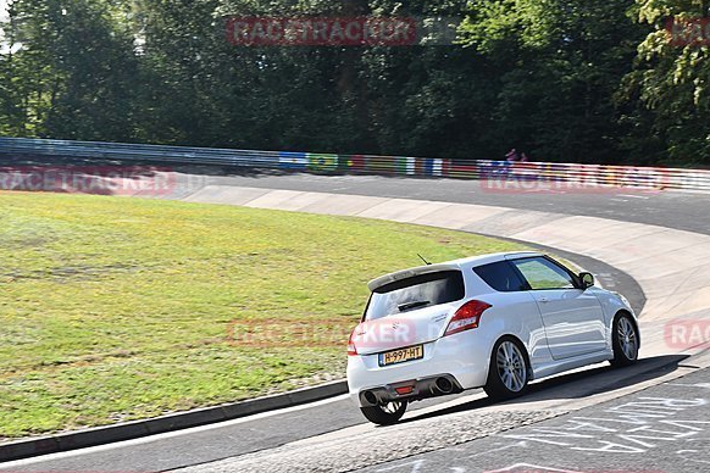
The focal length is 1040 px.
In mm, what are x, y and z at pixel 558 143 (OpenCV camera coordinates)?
(11888, -5465, 60592)

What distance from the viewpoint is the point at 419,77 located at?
6611 cm

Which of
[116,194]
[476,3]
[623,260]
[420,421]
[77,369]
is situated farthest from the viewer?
[476,3]

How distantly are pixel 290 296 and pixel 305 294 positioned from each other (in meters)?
0.42

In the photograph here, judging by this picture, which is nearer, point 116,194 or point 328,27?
point 116,194

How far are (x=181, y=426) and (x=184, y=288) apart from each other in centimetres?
927

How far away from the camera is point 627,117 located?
5815 centimetres

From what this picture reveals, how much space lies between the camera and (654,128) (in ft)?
188

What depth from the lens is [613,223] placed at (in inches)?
1284

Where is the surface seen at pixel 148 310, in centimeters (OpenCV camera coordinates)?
(-386, 138, 1934)

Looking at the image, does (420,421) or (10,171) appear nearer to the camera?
(420,421)

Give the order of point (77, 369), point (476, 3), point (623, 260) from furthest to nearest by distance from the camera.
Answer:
1. point (476, 3)
2. point (623, 260)
3. point (77, 369)

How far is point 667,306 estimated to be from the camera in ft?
64.8

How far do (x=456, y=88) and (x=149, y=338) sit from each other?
159ft

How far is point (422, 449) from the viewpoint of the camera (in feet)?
29.3

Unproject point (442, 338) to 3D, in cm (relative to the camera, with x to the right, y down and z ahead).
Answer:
(93, 108, 1107)

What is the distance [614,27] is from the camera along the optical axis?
59.0 meters

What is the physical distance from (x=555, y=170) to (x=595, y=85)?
15310 mm

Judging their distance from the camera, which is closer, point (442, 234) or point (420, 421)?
point (420, 421)

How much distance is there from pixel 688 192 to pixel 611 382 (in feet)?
98.8

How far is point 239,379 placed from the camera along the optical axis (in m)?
14.5

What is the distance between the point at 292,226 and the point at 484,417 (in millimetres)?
24073

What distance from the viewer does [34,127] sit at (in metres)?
74.4
